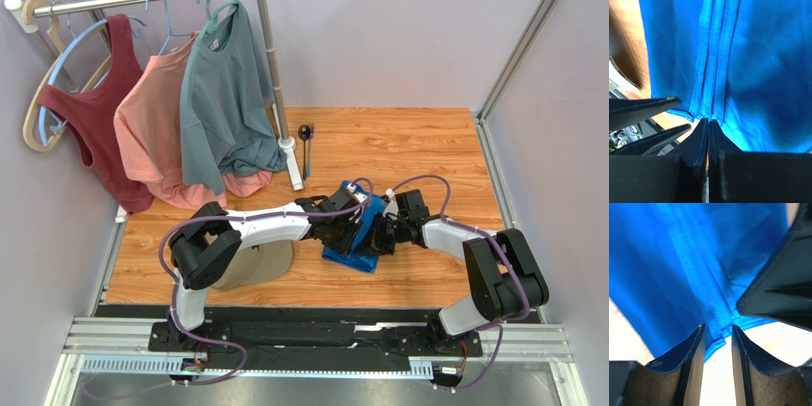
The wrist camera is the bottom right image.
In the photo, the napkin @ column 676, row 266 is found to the left of the gripper.
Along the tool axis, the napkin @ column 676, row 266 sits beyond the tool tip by 0.04 m.
